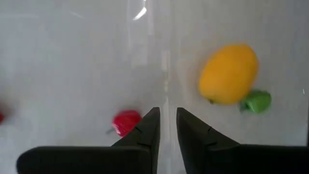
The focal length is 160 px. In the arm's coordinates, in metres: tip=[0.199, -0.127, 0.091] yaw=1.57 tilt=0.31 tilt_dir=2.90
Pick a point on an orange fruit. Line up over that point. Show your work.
Orange fruit: pixel (228, 74)
Where the gripper would land: (157, 98)
Error right in the picture ≈ 0.070 m
Error up in the picture ≈ 0.031 m
Picture right, in the arm's axes = (cos(yaw), sin(yaw)) = (cos(1.57), sin(1.57)) = (0.001, 1.000)
Picture up, in the arm's axes = (-sin(yaw), cos(yaw)) = (-1.000, 0.001)
Move = error right · picture right + error up · picture up = 0.070 · (0.001, 1.000) + 0.031 · (-1.000, 0.001) = (-0.031, 0.070) m
Goal = tip + move = (0.199, -0.127) + (-0.031, 0.070) = (0.168, -0.057) m
Length of the move = √((-0.031)² + 0.070²) = 0.077 m
Lined up to begin with (within 0.02 m)? 0.077 ≥ 0.02, so no
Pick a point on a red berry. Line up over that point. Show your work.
Red berry: pixel (126, 120)
Where the gripper would land: (157, 98)
Error right in the picture ≈ -0.039 m
Error up in the picture ≈ -0.024 m
Picture right, in the arm's axes = (cos(yaw), sin(yaw)) = (cos(1.57), sin(1.57)) = (0.001, 1.000)
Picture up, in the arm's axes = (-sin(yaw), cos(yaw)) = (-1.000, 0.001)
Move = error right · picture right + error up · picture up = -0.039 · (0.001, 1.000) + (-0.024) · (-1.000, 0.001) = (0.024, -0.039) m
Goal = tip + move = (0.199, -0.127) + (0.024, -0.039) = (0.223, -0.166) m
Length of the move = √(0.024² + (-0.039)²) = 0.046 m
Lined up to begin with (within 0.02 m)? 0.046 ≥ 0.02, so no
